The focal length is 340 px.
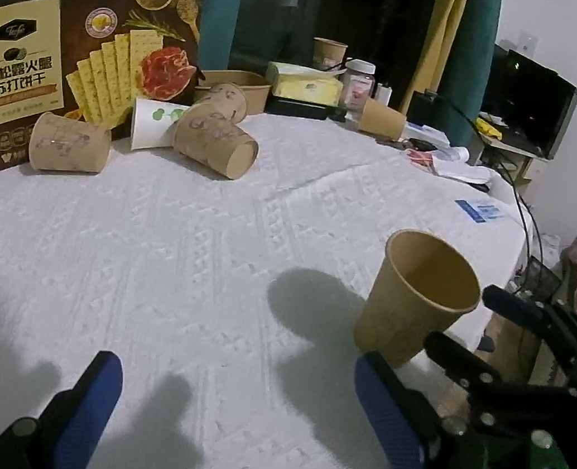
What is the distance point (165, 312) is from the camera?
0.758 feet

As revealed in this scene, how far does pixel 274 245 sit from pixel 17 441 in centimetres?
27.3

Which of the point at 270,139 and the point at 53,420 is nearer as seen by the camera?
the point at 53,420

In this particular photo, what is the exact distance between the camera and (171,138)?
0.40 metres

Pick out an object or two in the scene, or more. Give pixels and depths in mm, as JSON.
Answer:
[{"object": "cracker box", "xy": [79, 66], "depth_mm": 329}]

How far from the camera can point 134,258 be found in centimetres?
26.3

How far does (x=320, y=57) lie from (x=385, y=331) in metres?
0.64

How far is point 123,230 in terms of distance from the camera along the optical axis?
0.29m

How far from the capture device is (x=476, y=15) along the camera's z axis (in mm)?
841

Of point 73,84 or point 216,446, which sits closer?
point 216,446

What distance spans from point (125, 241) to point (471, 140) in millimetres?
1251

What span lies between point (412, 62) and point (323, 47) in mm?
519

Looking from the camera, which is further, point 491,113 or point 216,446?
point 491,113

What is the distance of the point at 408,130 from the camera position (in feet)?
2.12

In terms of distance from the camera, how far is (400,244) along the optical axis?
230 mm

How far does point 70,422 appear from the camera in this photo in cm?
6.4

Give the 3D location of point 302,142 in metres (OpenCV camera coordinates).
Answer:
(0.025, -0.143, 0.522)

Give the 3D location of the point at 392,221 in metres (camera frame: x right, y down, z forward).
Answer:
(0.126, -0.017, 0.400)
